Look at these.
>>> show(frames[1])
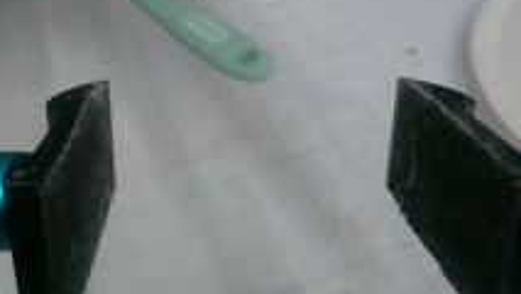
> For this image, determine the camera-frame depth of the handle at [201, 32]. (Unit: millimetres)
approx. 167 millimeters
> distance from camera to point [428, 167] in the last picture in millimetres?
approx. 91 millimeters
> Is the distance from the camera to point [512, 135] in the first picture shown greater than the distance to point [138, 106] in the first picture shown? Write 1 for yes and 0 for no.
0
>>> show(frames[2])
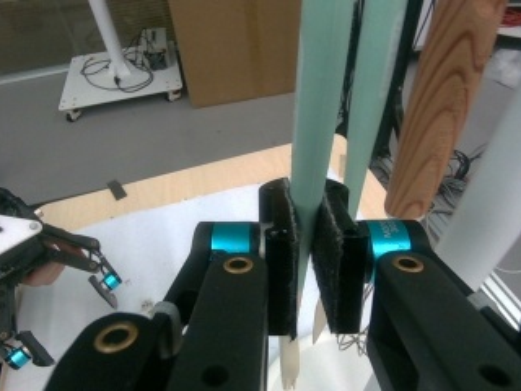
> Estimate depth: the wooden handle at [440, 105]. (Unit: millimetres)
approx. 121 millimeters
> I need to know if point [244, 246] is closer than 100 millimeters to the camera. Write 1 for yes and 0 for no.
1
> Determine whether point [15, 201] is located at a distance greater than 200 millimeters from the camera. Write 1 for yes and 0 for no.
1
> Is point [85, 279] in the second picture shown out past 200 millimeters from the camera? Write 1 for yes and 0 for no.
1
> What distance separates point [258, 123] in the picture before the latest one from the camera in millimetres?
approx. 269 millimeters
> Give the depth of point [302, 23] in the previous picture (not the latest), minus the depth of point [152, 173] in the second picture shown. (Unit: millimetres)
-1286 millimeters
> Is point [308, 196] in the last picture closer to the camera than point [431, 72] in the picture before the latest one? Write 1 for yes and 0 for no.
1
